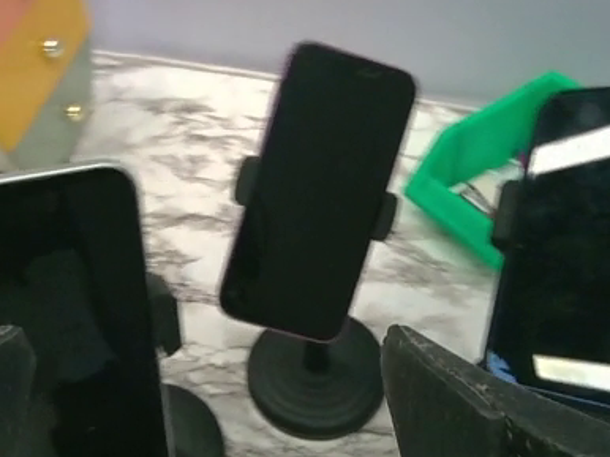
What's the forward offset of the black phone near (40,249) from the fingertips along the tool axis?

5.9 cm in the pointing direction.

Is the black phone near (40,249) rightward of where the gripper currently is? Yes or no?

no

